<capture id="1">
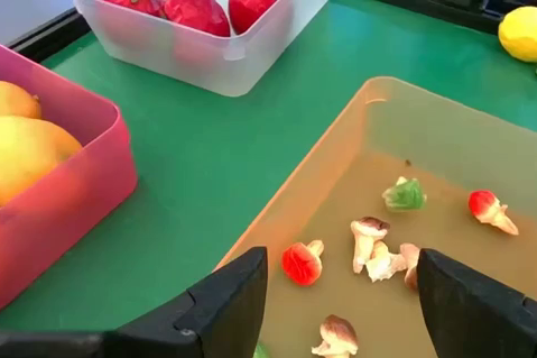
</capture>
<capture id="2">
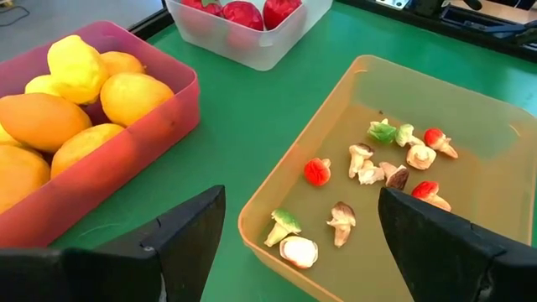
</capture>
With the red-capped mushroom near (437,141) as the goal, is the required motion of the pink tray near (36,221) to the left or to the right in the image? right
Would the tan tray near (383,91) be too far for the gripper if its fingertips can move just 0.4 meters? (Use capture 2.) nope
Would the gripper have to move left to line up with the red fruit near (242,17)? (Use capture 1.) yep
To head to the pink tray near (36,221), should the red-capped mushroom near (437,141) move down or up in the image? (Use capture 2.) down
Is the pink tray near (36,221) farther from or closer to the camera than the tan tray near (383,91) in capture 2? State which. closer
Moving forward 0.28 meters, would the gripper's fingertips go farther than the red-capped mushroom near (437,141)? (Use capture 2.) yep
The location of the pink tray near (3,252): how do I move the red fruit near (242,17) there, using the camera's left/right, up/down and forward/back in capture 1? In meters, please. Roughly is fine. left 0.12, down 0.21, back 0.15
